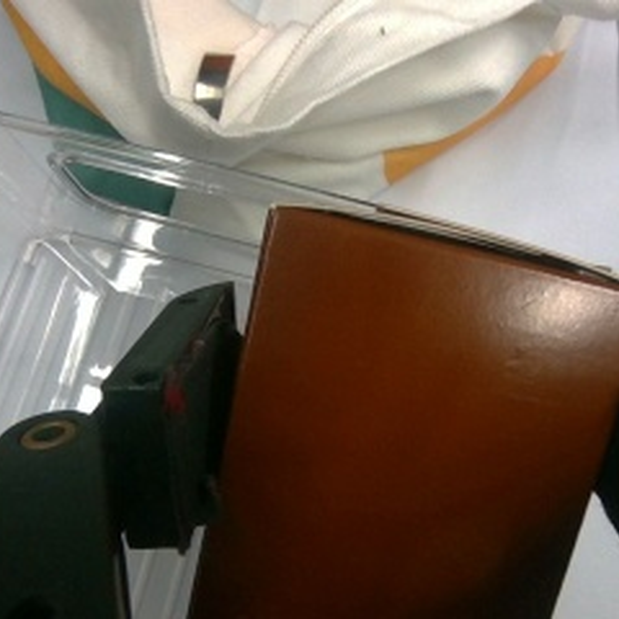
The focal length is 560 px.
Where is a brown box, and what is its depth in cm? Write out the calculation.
Location: (444, 341)
Opposite edges: (235, 403), (594, 475)
Span in pixels = sqrt((594 - 235)^2 + (475 - 403)^2) = 366 px
Actual span: about 5.2 cm
Distance = focal length * actual span / span in pixels = 560 * 5.2 / 366 = 8.0 cm
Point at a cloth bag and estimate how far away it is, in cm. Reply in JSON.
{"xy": [313, 94], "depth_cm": 12.2}
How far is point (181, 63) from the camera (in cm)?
15.0
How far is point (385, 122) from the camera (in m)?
0.166
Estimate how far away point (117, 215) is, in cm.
20.0
